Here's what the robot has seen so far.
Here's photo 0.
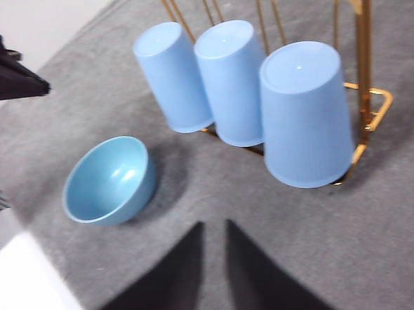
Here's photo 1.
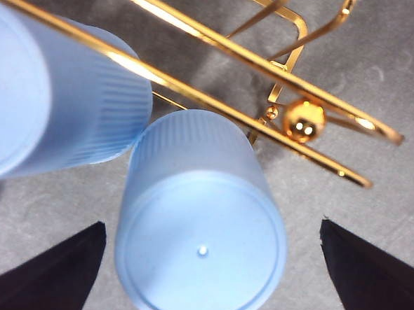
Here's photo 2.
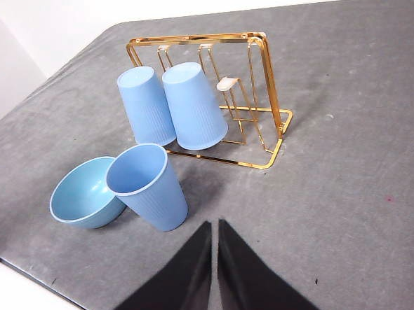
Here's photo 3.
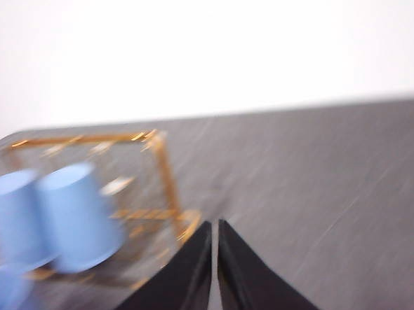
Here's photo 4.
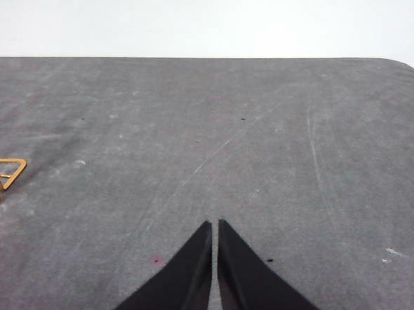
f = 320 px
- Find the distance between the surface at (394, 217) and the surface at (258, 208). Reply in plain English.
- A straight line from the surface at (394, 217) to the surface at (258, 208) would be 0.125 m long.
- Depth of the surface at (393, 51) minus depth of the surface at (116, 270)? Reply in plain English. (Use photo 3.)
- The distance from the camera to the surface at (393, 51) exceeds that to the surface at (116, 270) by 0.216 m.
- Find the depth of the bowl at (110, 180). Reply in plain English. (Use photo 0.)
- Along the camera's viewing axis, the bowl at (110, 180) is 0.440 m out.
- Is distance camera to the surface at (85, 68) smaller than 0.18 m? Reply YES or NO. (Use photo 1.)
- YES
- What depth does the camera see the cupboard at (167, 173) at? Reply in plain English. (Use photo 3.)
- The cupboard at (167, 173) has a depth from the camera of 0.384 m.
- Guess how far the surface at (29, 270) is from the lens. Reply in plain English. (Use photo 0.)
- Seen from the camera, the surface at (29, 270) lies at a depth of 0.439 m.
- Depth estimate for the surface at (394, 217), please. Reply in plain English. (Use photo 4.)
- The distance from the camera to the surface at (394, 217) is 0.288 m.
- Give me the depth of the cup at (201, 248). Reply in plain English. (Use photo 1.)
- The camera's distance to the cup at (201, 248) comes out to 0.101 m.
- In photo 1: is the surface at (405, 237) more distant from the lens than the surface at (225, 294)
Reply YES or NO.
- YES
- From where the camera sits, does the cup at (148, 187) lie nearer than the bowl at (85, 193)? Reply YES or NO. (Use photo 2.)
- YES
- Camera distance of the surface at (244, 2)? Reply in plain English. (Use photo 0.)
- The surface at (244, 2) lies at roughly 0.582 m from the camera.
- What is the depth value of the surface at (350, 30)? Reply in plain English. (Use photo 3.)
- The camera depth at the surface at (350, 30) is 0.651 m.
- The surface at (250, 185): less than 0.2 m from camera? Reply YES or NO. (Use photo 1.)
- YES
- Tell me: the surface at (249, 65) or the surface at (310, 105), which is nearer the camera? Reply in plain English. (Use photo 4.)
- For the surface at (249, 65) versus the surface at (310, 105), closer to the camera is the surface at (310, 105).
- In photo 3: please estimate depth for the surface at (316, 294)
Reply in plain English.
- Relative to the camera, the surface at (316, 294) sits at a depth of 0.340 m.
